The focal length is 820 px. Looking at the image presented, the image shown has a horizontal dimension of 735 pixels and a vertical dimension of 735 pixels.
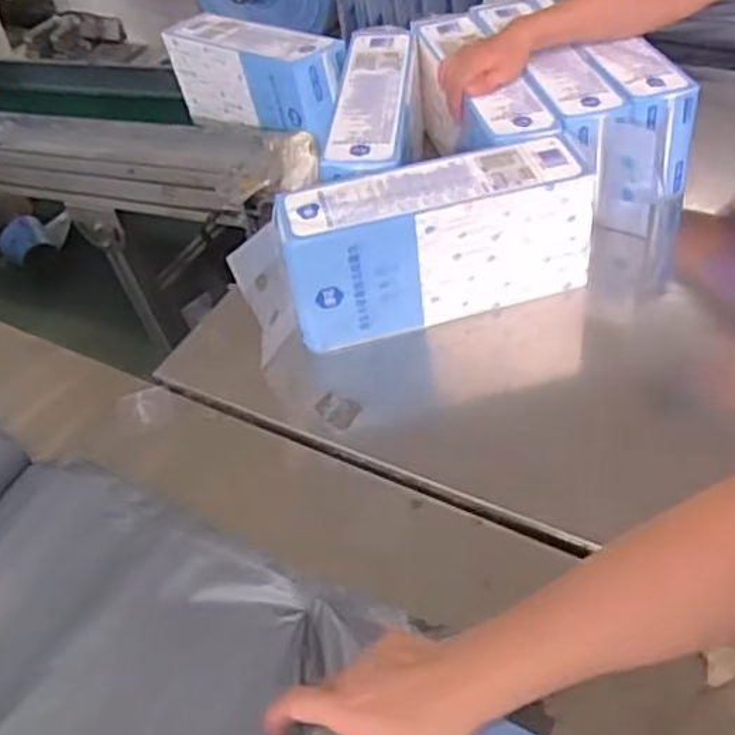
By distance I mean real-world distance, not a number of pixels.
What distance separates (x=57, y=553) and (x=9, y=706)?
4.63 inches

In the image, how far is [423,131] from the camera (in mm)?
1126

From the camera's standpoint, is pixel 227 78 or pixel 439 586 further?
pixel 227 78

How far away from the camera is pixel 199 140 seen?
1098 mm

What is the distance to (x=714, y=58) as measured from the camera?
1194mm

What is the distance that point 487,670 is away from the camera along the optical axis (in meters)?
0.507

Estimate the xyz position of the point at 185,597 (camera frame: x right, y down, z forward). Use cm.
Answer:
(-14.5, 18.0, 71.2)

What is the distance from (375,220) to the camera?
778mm

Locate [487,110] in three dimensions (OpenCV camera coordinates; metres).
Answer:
(0.136, -0.291, 0.888)

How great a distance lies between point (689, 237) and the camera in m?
1.176

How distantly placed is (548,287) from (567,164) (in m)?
0.142

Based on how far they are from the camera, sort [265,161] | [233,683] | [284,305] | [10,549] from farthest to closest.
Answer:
[265,161]
[284,305]
[10,549]
[233,683]

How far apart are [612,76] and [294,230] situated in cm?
44.7

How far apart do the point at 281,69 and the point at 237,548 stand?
0.580m

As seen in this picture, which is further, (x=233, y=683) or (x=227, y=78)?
(x=227, y=78)

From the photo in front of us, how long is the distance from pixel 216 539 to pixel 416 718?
289 millimetres

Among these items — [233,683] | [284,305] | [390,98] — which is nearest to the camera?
[233,683]

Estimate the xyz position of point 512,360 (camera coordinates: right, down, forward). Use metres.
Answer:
(0.171, -0.010, 0.959)

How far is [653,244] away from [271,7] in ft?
4.333

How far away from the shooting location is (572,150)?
2.744 feet

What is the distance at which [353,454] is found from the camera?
810 millimetres

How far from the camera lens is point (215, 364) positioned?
89.1cm

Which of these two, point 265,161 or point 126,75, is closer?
point 265,161
